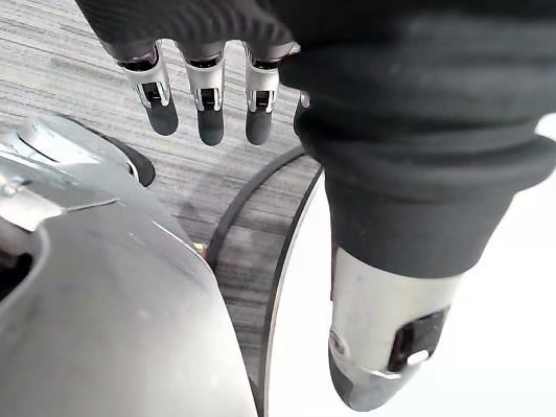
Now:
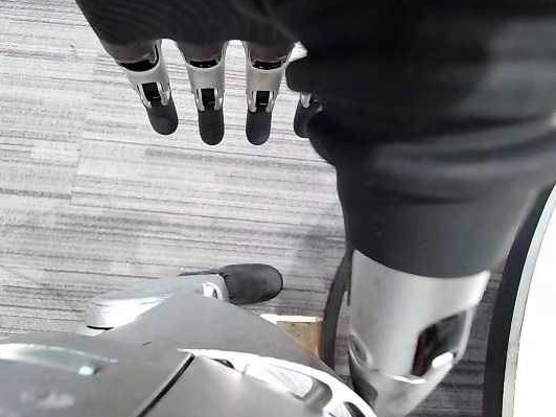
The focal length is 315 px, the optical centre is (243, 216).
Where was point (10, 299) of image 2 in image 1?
out of view
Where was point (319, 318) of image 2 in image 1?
[205, 245]
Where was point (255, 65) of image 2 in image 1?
on the gripper
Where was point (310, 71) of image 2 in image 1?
on the gripper
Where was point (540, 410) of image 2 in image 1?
[306, 277]
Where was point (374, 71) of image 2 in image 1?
on the gripper
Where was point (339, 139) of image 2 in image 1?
on the gripper
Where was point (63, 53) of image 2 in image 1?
out of view
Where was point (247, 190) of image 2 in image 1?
hidden
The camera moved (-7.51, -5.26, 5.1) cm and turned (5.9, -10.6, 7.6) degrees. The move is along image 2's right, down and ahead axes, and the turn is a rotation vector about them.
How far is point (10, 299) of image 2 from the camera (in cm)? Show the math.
Same point in image 1: out of view, so can't triangulate
Estimated depth ≈ 52.6 cm
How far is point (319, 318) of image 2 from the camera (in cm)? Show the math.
Same point in image 1: (205, 245)
Lens distortion: small
With the camera's turn undone = (205, 245) rotated by (-5.9, 10.6, -7.6) degrees = (270, 279)
Parallax in x = 270 - 319 = -49 px
Pixels from centre = 270 - 243 = 27 px
Depth = (focal length · move right - pixels from centre · move ahead) / parallax = (315 · (-7.51) - 27 · 5.1) / (-49) = (-2365.65 - 137.7) / (-49) = -2503.35 / (-49) = 51.1 cm
